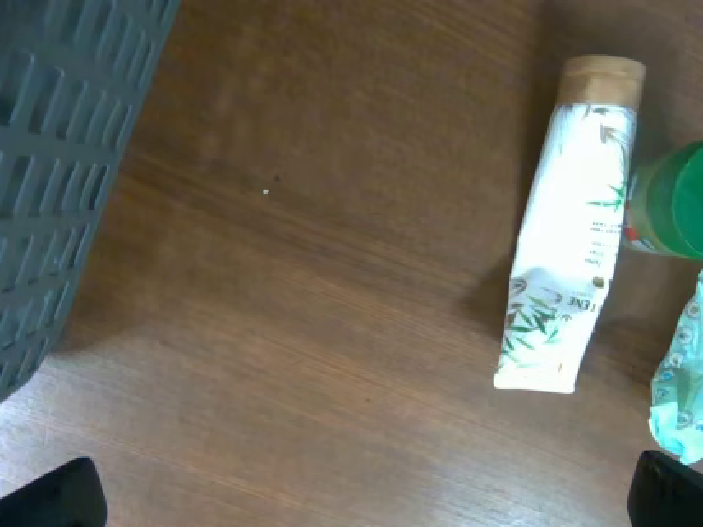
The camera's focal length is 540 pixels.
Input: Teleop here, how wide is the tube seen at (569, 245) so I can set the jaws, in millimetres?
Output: 57 millimetres
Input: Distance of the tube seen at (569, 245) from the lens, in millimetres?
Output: 323 millimetres
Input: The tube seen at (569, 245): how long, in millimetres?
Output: 204 millimetres
